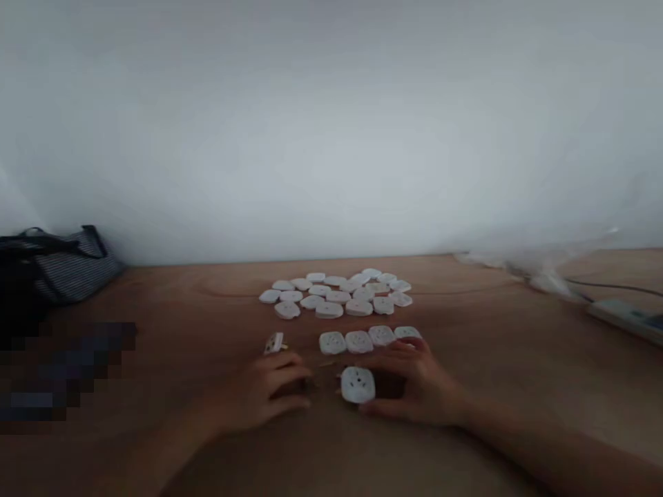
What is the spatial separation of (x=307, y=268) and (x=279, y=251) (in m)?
0.125

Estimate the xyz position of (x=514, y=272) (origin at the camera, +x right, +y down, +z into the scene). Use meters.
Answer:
(0.463, 0.079, 0.564)

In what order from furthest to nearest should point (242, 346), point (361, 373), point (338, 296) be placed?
1. point (338, 296)
2. point (242, 346)
3. point (361, 373)

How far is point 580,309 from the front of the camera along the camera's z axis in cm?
40.8

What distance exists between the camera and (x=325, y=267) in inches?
23.67

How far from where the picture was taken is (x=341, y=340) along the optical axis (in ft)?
1.145

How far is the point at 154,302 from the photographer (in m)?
0.475

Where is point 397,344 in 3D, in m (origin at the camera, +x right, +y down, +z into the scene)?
(0.087, 0.168, 0.292)

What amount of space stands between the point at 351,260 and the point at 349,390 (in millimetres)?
432

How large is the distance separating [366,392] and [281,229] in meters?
0.545

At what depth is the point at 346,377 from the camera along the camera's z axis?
0.896 feet

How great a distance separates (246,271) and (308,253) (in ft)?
0.606

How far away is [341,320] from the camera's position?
1.310 ft

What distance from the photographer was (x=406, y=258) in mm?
660

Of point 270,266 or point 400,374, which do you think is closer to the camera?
point 400,374

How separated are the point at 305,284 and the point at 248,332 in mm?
182

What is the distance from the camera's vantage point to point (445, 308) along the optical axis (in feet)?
1.381

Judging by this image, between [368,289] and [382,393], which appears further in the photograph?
[368,289]

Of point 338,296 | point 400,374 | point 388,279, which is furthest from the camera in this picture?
point 388,279

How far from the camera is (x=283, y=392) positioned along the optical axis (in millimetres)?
262

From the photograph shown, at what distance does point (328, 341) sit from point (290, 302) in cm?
12.8

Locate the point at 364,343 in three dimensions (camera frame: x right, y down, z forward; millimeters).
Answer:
(51, 195, 343)

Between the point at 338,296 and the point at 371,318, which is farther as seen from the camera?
the point at 338,296
